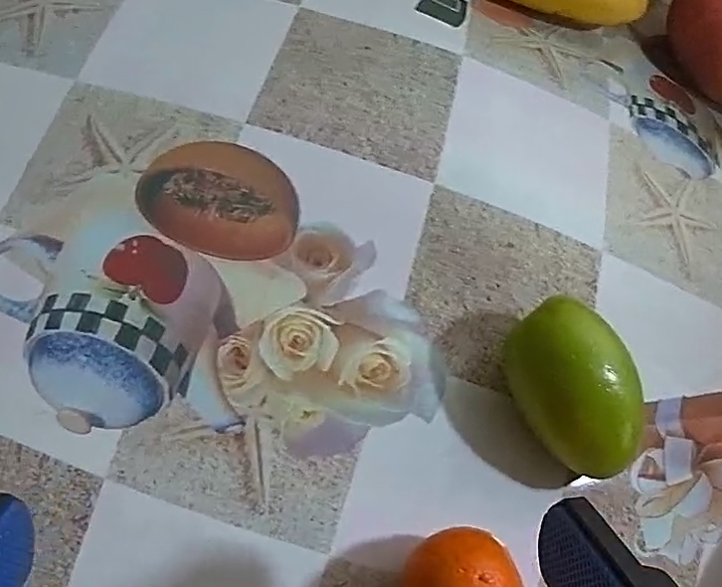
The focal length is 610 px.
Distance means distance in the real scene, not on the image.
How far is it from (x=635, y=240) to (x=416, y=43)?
11.2 cm

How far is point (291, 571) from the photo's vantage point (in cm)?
15.4

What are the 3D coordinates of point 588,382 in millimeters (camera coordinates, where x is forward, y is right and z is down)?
(157, 62, 23)

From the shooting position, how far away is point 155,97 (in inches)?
7.68

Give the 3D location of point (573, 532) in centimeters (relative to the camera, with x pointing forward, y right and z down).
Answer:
(9.9, 3.9, 4.2)

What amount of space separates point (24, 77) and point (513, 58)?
19.0 cm

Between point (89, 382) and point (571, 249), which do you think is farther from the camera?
point (571, 249)

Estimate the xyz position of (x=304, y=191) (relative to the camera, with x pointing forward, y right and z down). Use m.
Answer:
(0.193, -0.018, -0.033)

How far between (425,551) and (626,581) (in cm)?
6.6

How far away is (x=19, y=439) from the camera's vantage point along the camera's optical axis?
0.493 feet

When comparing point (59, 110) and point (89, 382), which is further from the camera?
point (59, 110)

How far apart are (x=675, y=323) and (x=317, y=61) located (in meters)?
0.16

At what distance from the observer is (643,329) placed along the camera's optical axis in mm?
202

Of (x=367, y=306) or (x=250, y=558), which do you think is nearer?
(x=250, y=558)

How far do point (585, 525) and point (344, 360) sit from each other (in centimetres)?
9.4

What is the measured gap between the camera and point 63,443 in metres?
0.15

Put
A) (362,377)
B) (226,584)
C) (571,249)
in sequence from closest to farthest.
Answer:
(226,584) → (362,377) → (571,249)

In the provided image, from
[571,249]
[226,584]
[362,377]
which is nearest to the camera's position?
[226,584]

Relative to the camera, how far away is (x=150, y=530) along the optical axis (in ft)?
0.49

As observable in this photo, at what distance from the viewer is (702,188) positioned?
23.2 cm

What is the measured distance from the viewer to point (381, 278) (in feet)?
0.62

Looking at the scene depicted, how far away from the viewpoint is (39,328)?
162 millimetres

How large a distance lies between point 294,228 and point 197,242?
0.03 metres
